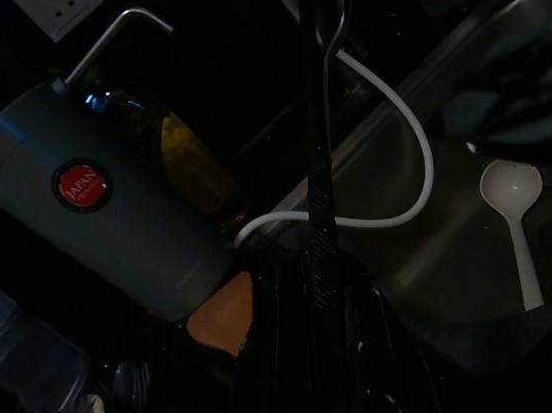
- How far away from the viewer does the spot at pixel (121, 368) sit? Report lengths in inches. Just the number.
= 15.1
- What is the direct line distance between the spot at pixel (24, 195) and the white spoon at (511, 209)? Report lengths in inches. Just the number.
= 22.2
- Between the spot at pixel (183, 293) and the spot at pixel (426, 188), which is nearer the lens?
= spot at pixel (183, 293)
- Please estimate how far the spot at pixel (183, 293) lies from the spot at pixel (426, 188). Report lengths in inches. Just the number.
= 13.4
